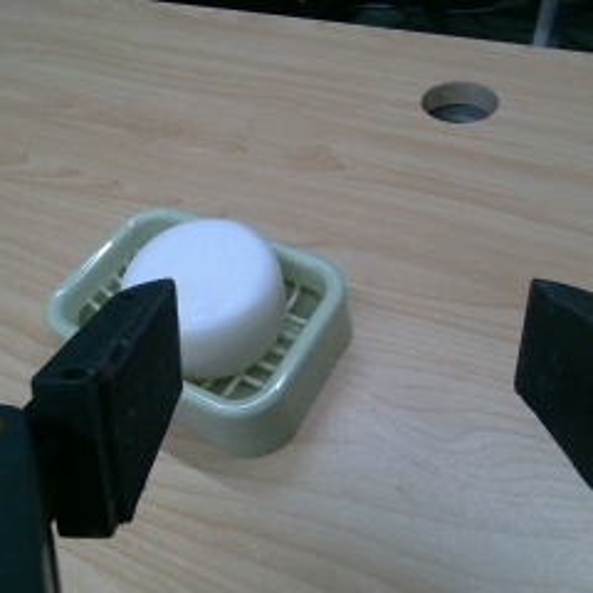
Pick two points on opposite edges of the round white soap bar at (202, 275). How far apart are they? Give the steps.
Actual size ~ 6.5 cm
Edges: (171, 231), (259, 357)
Apparent size = sqrt((259 - 171)**2 + (357 - 231)**2) = 154 px
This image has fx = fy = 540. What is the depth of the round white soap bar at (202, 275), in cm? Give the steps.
Depth = focal length * actual size / apparent size = 540 * 6.5 / 154 = 22.8 cm
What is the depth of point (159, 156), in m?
0.36
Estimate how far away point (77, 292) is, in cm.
24.5
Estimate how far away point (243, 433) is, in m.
0.20
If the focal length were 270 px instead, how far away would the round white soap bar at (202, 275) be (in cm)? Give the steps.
Depth = focal length * actual size / apparent size = 270 * 6.5 / 154 = 11.4 cm
